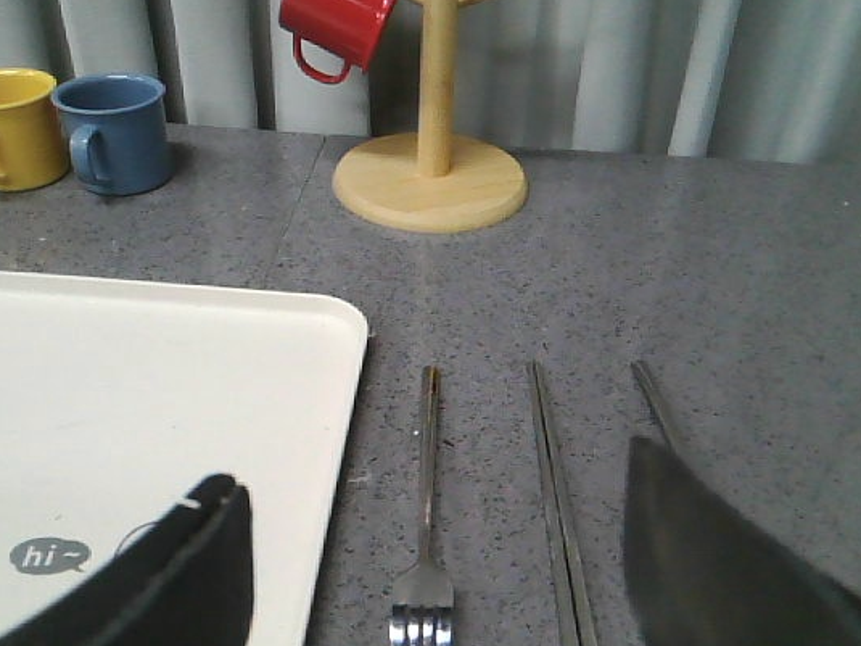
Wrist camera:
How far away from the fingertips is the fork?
22.0 centimetres

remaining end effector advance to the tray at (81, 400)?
26.1 centimetres

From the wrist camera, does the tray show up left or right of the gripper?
Left

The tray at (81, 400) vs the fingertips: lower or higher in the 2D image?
Higher

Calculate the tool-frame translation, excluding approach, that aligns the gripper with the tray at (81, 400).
Left by 18.0 centimetres, then down by 11.3 centimetres

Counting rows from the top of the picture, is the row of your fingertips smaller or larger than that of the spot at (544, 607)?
Smaller

